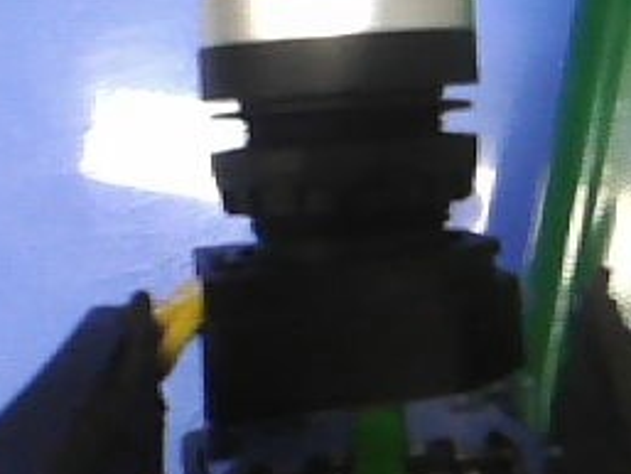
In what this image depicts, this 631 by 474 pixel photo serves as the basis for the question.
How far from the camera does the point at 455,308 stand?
0.119 metres

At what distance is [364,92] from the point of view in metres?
0.119

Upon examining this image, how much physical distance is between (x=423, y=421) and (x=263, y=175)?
29 mm

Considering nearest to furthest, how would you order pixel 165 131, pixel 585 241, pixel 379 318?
pixel 379 318, pixel 585 241, pixel 165 131

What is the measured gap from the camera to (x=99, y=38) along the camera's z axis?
0.878ft

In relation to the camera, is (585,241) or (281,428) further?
(585,241)

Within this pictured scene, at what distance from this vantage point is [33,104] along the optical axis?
26.9 centimetres

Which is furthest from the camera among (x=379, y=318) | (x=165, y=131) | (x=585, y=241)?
(x=165, y=131)

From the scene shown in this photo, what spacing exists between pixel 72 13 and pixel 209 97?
153mm

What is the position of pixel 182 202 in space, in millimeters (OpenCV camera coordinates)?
(-29, -8, 267)

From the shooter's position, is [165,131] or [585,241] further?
[165,131]

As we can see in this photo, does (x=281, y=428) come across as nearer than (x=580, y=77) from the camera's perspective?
Yes

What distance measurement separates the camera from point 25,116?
26.9cm

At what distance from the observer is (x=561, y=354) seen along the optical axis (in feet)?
0.651

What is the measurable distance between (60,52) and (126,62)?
15 millimetres

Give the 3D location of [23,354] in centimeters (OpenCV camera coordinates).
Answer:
(-6.3, 2.5, 27.0)

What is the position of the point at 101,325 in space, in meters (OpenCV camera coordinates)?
(-0.021, 0.008, 0.119)

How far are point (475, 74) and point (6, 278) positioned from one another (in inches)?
6.63

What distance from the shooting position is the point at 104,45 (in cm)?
26.8

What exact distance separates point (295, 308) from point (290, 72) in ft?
0.076

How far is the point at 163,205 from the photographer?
0.267 m

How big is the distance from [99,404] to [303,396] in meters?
0.024

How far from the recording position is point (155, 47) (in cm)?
26.7
